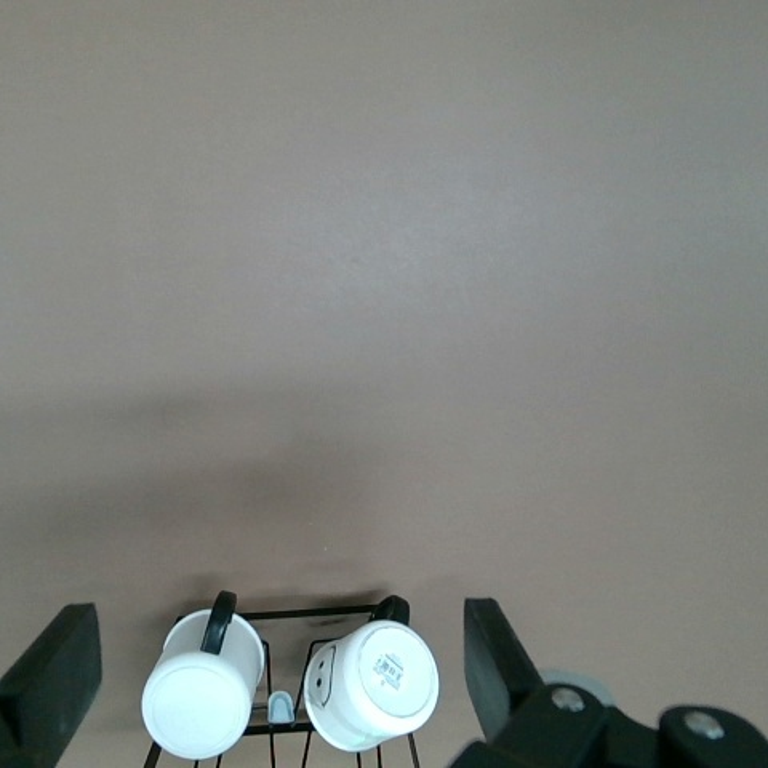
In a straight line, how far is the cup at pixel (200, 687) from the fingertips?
roughly 373 mm

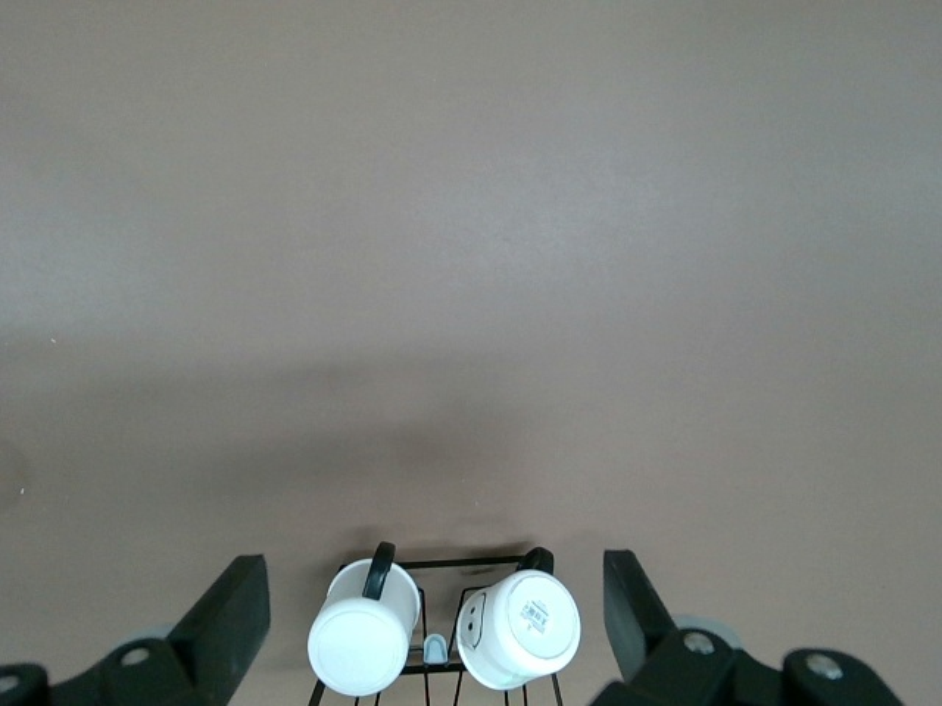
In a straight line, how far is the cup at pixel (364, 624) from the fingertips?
roughly 372 mm

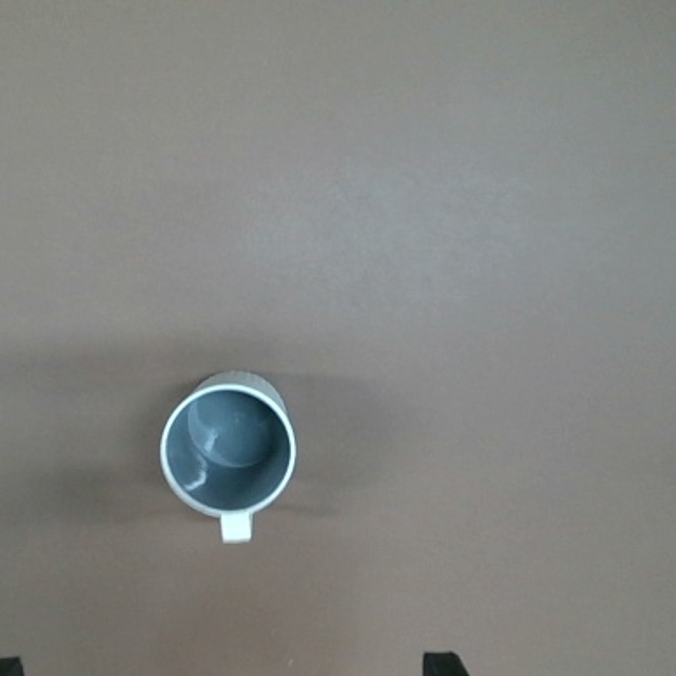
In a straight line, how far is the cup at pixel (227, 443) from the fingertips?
roughly 340 mm

